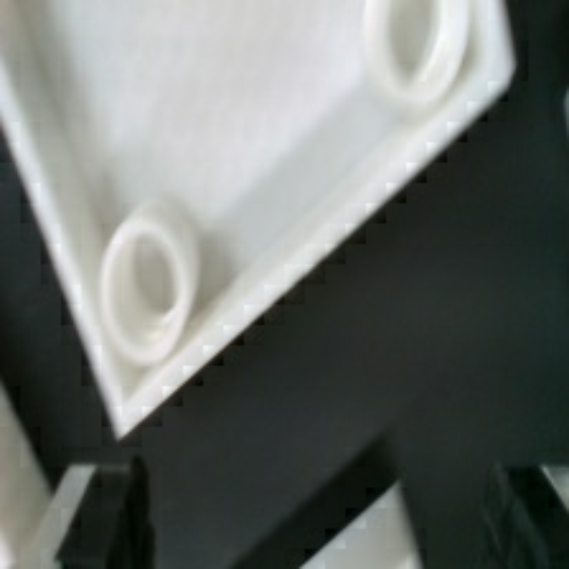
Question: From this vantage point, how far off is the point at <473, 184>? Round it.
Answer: Its depth is about 0.18 meters.

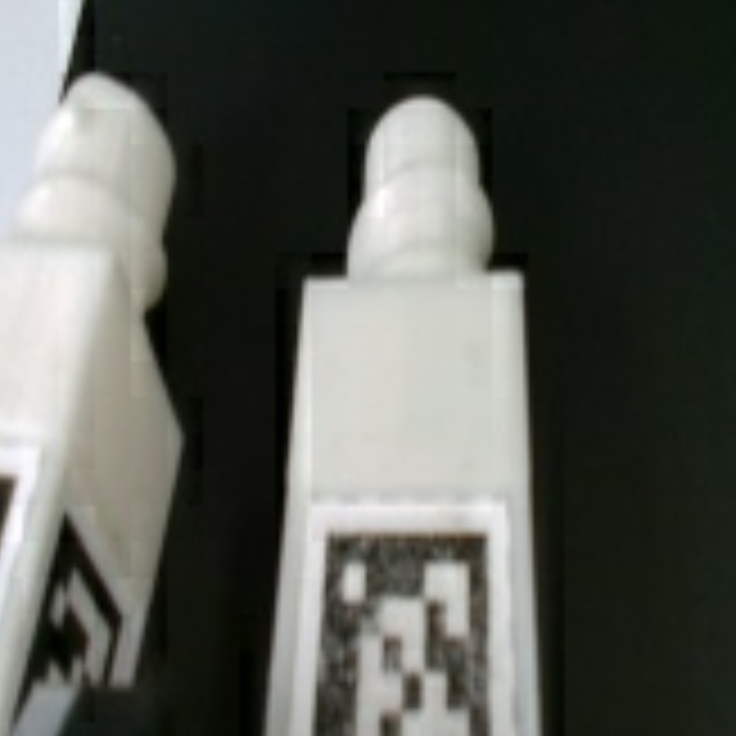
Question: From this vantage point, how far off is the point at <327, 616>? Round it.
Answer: Its depth is about 0.08 meters.

